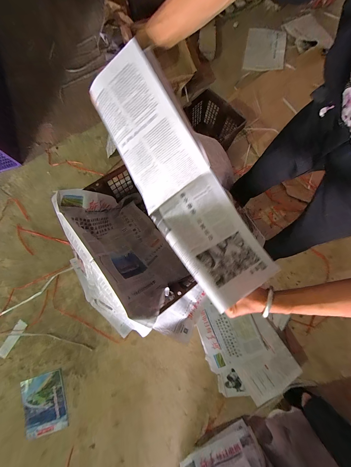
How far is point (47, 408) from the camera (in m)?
0.95
